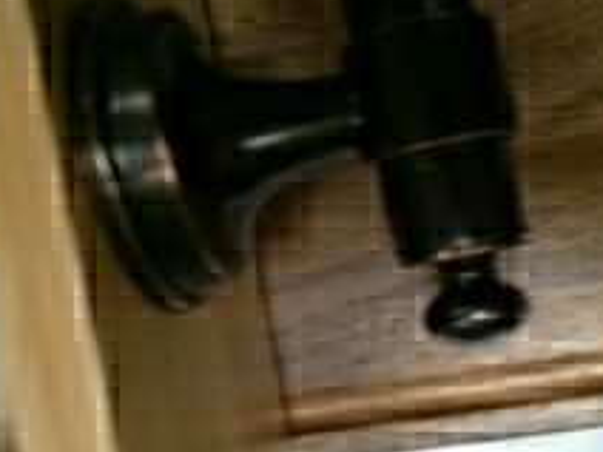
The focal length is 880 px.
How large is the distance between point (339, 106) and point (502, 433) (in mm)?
102

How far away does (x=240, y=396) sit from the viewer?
18.4 centimetres

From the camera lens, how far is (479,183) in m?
0.130

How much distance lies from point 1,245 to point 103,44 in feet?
0.111

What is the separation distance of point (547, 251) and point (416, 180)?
7.6 cm

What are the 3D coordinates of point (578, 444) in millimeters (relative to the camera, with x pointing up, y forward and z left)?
(-52, 205, -66)

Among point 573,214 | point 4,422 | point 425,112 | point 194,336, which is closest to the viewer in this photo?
point 425,112

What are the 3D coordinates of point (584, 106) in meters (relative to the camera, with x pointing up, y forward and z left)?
(0.027, 0.194, -0.064)

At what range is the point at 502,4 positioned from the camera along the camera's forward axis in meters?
0.198

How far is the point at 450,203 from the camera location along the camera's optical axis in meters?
0.130

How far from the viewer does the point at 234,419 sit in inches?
7.10

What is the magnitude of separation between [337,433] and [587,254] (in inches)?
2.80

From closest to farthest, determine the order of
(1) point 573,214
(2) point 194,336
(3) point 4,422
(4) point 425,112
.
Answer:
(4) point 425,112 → (2) point 194,336 → (1) point 573,214 → (3) point 4,422

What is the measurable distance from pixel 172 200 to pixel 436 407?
0.095 meters

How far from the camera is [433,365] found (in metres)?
0.201

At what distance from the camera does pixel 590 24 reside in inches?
7.65

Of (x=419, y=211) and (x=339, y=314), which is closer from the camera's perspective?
(x=419, y=211)

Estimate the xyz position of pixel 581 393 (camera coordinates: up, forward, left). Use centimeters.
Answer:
(-3.8, 19.6, -6.4)

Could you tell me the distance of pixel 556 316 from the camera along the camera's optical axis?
19.6 cm

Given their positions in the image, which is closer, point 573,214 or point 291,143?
point 291,143

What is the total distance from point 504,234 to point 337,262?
7.8 centimetres

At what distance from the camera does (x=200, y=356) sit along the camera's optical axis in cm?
16.8

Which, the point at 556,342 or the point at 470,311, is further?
the point at 556,342
